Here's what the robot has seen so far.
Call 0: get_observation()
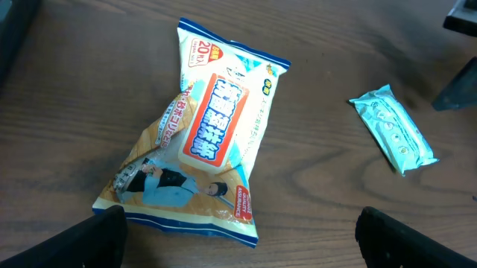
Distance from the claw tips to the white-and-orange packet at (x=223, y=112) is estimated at 15 centimetres.
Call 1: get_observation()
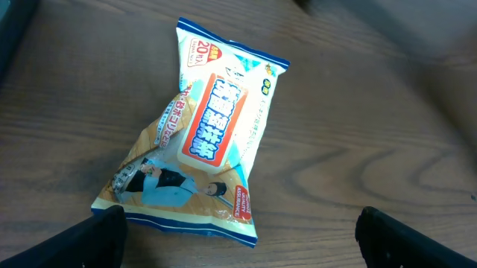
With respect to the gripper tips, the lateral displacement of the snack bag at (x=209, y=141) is 3 centimetres left.
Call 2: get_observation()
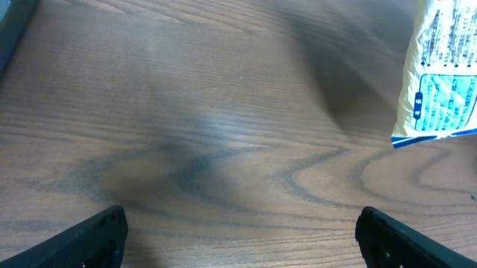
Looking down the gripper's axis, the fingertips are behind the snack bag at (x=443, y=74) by 14 centimetres.
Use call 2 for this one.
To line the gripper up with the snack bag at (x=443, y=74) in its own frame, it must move 3 centimetres up.
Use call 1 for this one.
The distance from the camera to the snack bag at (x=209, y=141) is 23 centimetres.
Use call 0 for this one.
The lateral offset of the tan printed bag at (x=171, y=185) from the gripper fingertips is 6 centimetres left.
